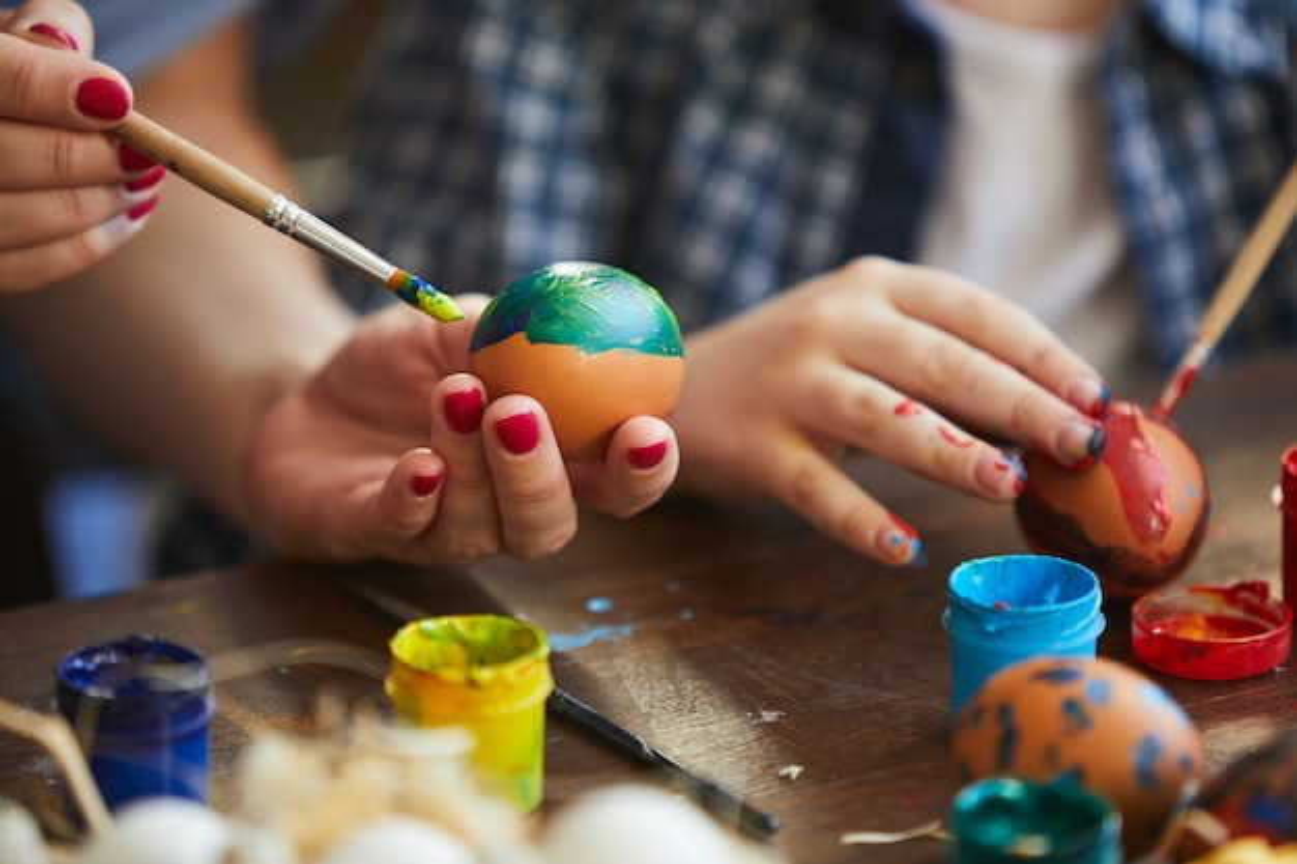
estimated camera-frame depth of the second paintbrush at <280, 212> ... 0.613 metres
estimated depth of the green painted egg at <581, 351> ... 0.609 metres
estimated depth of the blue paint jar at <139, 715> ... 0.534 metres
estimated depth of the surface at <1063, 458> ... 0.656 metres
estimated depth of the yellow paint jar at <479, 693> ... 0.537 metres
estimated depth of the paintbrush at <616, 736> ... 0.584 metres
